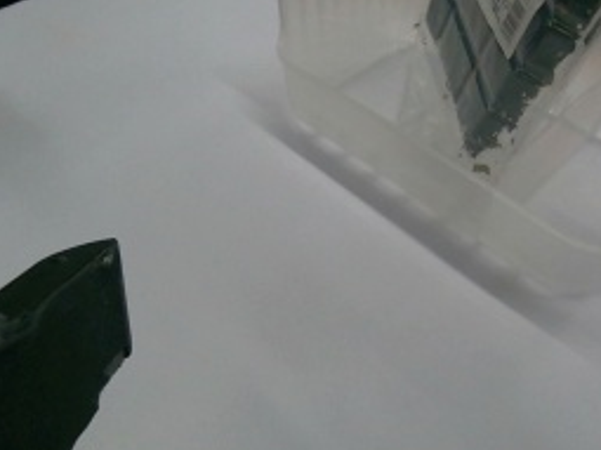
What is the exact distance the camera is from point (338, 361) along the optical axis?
234mm

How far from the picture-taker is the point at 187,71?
1.267 ft

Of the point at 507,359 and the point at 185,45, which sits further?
the point at 185,45

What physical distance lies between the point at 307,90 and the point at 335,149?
0.041 m

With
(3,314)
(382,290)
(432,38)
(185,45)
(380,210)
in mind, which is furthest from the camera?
(185,45)

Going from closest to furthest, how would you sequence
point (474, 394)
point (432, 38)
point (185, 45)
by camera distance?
point (474, 394), point (432, 38), point (185, 45)

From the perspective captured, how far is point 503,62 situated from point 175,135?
207 millimetres

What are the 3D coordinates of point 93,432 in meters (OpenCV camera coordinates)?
(-0.089, 0.090, 0.226)

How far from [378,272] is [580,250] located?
0.097 meters

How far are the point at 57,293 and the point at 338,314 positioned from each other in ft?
0.622

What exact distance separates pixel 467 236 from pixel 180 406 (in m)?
0.167

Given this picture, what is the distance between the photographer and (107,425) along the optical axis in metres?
0.228

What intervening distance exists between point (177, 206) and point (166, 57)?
0.155m

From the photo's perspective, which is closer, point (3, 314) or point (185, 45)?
point (3, 314)

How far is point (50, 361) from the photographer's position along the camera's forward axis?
68 millimetres

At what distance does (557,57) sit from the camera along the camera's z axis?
0.713 feet

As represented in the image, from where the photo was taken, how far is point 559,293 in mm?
248

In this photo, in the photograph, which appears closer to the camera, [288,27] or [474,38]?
[474,38]

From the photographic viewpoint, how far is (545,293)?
0.249 metres

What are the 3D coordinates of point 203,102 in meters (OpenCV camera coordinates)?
(-0.067, -0.086, 0.363)

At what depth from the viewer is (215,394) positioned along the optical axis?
0.231 meters

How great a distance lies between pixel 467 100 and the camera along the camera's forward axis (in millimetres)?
281

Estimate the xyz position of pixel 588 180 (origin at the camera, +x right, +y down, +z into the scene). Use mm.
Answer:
(173, -27, 295)
